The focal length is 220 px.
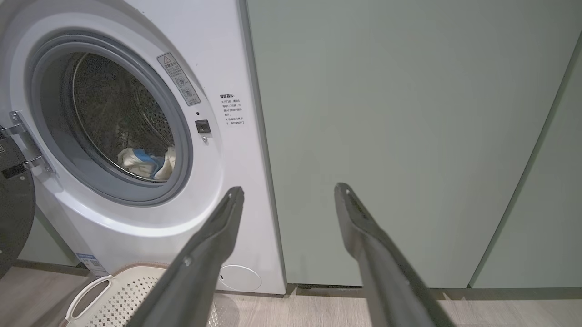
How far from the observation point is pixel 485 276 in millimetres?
459

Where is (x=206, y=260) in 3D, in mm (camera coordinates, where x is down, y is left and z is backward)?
(30, 26, -68)

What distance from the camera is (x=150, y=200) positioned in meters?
0.470

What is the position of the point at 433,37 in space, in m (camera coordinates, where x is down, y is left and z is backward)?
(-0.155, -0.177, -0.267)

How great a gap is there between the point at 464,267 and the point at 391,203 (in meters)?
0.248

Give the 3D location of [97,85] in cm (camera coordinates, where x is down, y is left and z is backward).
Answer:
(-16.0, 39.7, -44.1)

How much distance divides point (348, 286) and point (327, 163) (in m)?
0.361

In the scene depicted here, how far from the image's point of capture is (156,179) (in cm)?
53.3

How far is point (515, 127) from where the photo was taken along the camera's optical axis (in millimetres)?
308

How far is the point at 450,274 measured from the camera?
0.466 meters

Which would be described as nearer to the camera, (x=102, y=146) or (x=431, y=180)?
(x=431, y=180)

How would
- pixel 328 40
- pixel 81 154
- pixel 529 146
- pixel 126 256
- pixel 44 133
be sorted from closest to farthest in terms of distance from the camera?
1. pixel 328 40
2. pixel 529 146
3. pixel 44 133
4. pixel 81 154
5. pixel 126 256

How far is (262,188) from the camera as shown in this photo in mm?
400

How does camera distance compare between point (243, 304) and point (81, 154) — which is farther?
point (243, 304)

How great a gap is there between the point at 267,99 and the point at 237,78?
50 mm

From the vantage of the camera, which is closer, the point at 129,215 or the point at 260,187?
the point at 260,187

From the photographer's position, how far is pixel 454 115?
0.309 metres

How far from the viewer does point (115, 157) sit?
0.523 meters

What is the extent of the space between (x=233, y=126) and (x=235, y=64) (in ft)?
0.296

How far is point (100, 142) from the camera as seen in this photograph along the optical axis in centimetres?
50.2

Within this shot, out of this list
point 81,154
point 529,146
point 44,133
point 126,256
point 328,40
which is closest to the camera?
point 328,40

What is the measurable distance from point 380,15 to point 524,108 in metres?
0.244

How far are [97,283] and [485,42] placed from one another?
2.738ft
